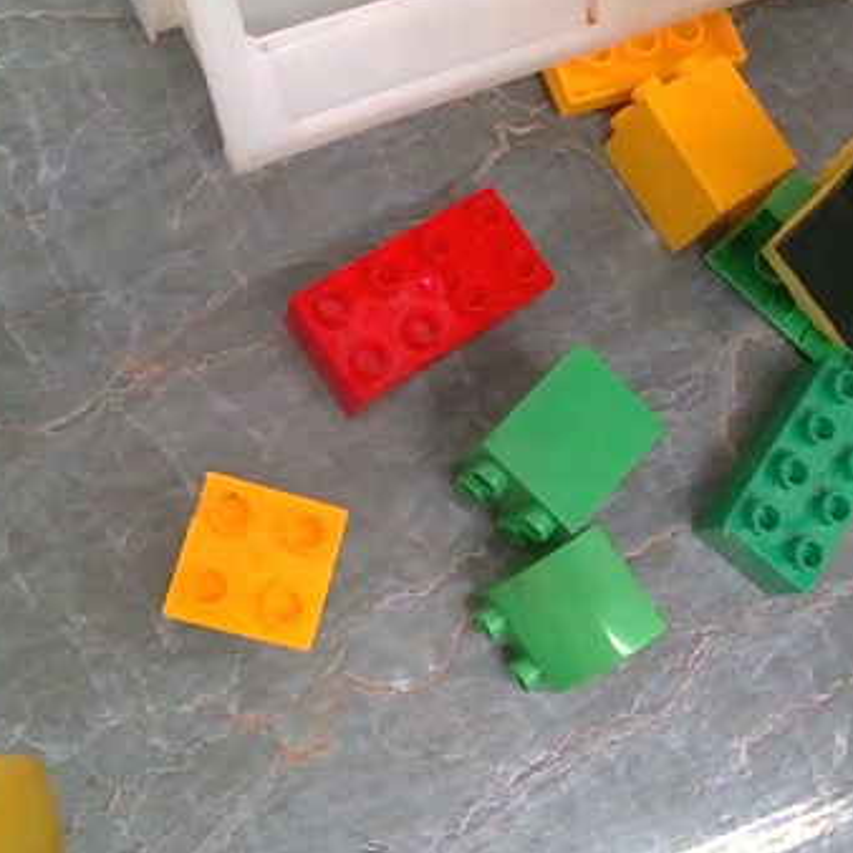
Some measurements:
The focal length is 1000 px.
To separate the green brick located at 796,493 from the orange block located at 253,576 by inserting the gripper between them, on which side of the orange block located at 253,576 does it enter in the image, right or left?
right

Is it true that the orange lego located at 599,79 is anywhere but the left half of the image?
yes

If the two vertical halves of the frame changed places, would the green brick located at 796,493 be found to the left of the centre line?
yes

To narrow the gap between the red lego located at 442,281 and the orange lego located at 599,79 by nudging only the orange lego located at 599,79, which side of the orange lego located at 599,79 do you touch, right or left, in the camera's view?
right

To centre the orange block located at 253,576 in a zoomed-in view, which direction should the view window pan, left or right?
left

